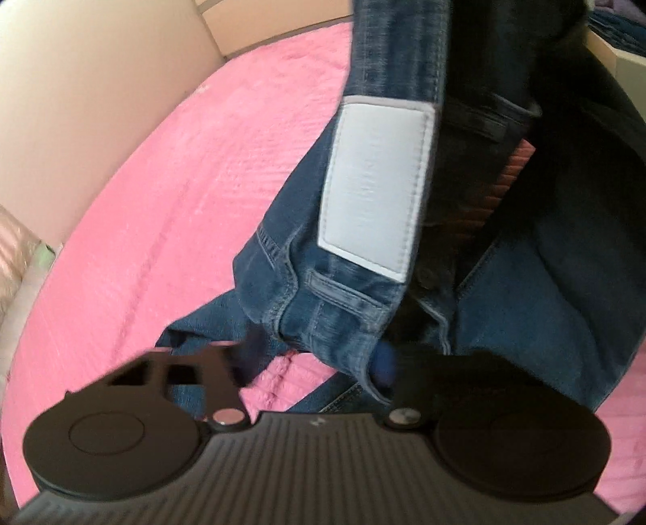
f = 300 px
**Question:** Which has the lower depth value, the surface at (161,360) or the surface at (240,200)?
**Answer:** the surface at (161,360)

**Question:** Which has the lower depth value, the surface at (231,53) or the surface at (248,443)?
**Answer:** the surface at (248,443)

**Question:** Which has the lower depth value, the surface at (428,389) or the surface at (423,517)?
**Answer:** the surface at (423,517)

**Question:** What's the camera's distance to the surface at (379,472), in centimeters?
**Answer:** 4.6 cm

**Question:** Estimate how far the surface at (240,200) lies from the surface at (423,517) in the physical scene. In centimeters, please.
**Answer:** 45.0 cm

